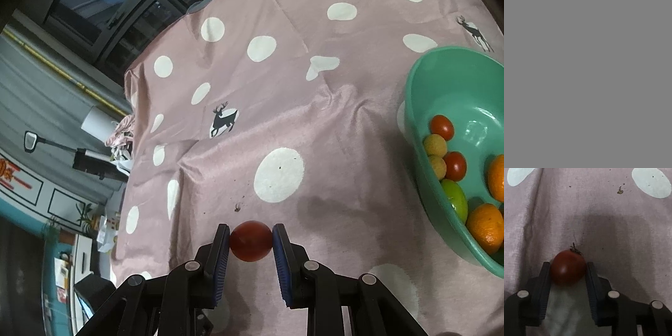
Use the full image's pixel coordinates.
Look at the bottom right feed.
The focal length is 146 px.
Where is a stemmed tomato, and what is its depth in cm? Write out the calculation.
Pixel: (568, 270)
Opposite edges: (557, 253), (577, 282)
Size in pixels = sqrt((577 - 557)^2 + (282 - 253)^2) = 35 px
True size: about 2.8 cm
Distance = focal length * true size / size in pixels = 146 * 2.8 / 35 = 11.7 cm
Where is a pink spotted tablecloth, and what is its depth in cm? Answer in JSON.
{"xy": [593, 170], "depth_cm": 18.8}
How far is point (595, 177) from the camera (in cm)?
18.1
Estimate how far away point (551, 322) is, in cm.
10.2
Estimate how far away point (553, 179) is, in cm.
17.2
